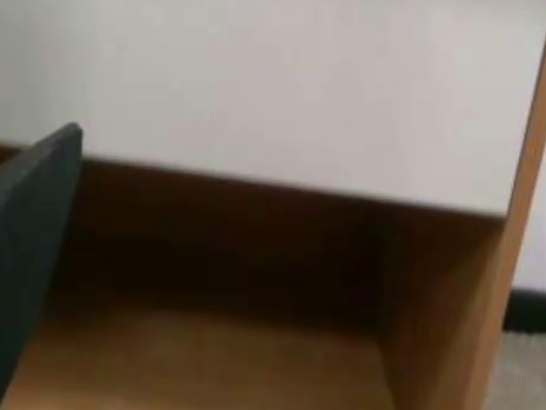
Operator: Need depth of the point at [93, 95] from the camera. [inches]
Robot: about 11.8in
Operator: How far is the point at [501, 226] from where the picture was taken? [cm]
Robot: about 33.4cm
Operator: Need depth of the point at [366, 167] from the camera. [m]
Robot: about 0.319m
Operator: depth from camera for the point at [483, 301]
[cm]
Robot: about 35.6cm
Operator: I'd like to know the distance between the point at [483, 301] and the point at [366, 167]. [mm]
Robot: about 103mm
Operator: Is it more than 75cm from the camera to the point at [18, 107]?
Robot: no
